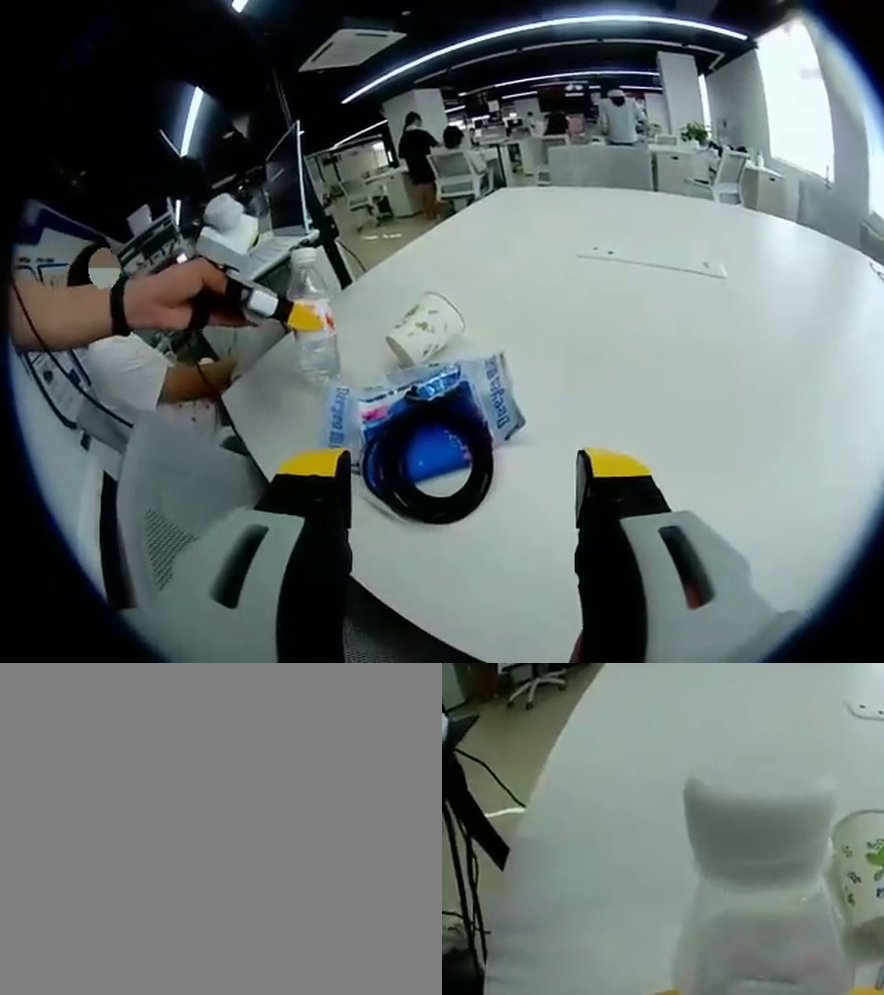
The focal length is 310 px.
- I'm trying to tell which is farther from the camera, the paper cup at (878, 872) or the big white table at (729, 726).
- the big white table
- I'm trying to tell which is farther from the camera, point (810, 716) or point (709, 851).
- point (810, 716)
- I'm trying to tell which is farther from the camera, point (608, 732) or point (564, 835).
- point (608, 732)
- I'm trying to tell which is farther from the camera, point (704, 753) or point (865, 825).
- point (704, 753)
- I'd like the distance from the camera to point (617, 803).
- around 309 millimeters
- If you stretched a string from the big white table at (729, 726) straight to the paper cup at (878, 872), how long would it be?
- around 278 millimeters
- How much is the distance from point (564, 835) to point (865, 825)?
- around 260 millimeters
